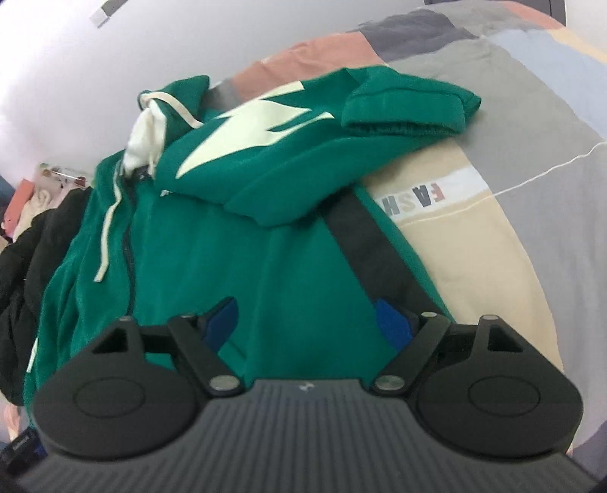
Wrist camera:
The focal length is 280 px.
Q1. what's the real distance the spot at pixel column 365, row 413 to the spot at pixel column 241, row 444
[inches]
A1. Just about 1.0in.

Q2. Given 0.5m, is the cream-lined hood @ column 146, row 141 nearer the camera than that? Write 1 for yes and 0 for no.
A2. 1

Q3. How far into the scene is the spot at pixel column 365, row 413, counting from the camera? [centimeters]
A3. 4.8cm or so.

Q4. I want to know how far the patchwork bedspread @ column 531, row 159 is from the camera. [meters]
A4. Roughly 0.170m from the viewpoint.

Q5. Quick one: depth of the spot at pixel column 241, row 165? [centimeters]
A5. That's 23.6cm.

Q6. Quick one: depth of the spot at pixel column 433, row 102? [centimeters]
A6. 20.1cm, roughly.

